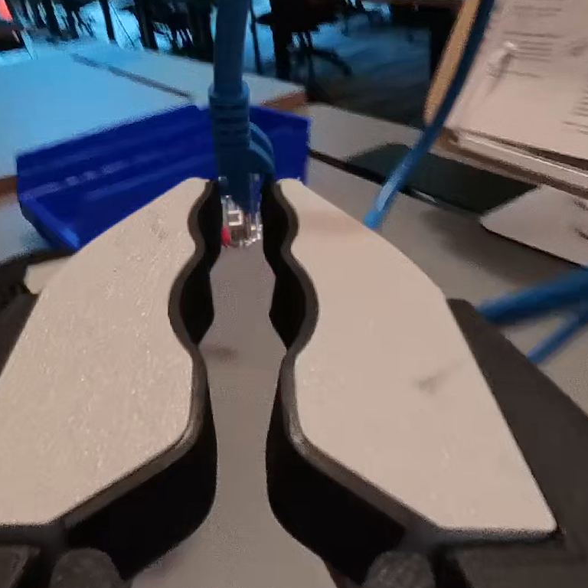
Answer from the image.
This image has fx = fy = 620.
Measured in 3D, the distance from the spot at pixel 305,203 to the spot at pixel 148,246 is 3.2 cm.
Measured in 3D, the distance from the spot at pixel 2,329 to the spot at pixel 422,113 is 341.8 cm.
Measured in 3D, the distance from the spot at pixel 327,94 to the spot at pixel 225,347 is 356.5 cm.
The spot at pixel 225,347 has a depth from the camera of 51.0 cm.
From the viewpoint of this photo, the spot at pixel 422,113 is 327.6 cm away.
